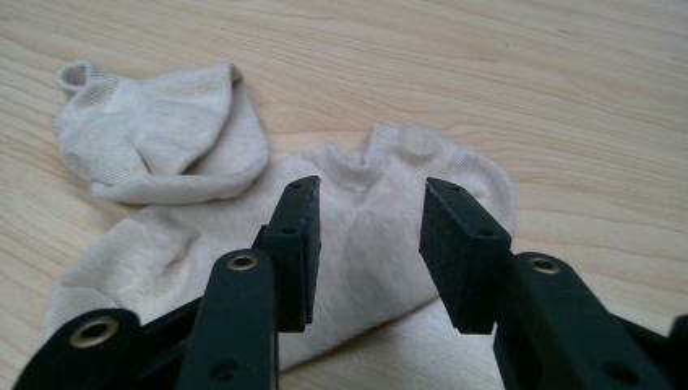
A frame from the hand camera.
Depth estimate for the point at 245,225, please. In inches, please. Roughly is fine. 6 inches
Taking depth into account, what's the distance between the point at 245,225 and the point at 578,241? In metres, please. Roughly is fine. 0.14 metres
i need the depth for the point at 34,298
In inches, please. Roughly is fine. 5 inches
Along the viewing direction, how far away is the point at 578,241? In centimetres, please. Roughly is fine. 15 centimetres
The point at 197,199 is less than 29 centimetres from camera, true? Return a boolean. True
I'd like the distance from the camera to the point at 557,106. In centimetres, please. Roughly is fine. 21 centimetres
